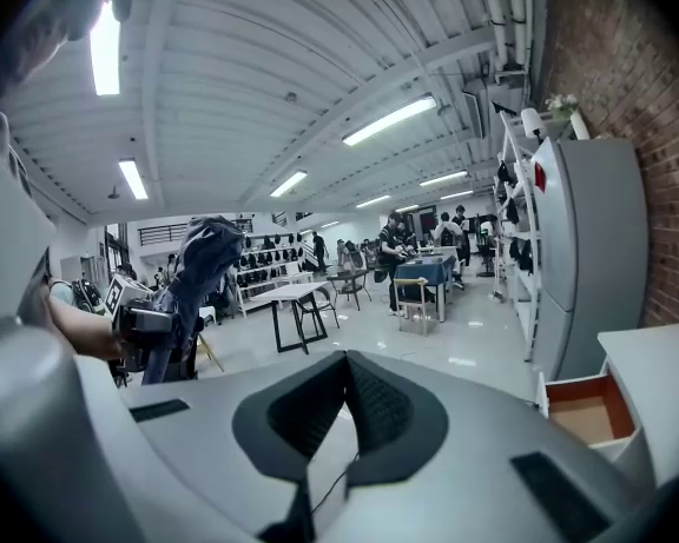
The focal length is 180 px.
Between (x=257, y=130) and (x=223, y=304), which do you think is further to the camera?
(x=223, y=304)

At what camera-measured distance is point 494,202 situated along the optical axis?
3.90 metres

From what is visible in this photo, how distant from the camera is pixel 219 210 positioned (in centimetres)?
380.4

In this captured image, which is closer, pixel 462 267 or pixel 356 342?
pixel 356 342

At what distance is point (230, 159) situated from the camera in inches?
92.95

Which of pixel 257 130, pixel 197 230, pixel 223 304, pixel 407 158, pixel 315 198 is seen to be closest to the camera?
pixel 197 230

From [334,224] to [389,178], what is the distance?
2.01 meters

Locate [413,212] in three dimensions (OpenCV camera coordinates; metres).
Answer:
(2.253, -1.804, 5.037)

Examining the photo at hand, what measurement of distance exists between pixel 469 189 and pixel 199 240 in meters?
5.81

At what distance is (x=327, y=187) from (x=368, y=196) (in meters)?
1.17

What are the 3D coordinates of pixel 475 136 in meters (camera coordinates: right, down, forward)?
(2.169, -2.168, 1.969)

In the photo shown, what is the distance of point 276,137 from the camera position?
2.12 meters

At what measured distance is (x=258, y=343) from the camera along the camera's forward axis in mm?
2398

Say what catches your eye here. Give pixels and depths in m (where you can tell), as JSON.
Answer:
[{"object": "drawer", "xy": [588, 403]}, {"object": "umbrella", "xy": [200, 263], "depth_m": 0.224}]

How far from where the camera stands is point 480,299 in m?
2.35

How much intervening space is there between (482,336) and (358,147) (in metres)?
3.39

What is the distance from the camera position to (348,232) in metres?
4.89

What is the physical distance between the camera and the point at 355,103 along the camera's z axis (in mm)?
1490
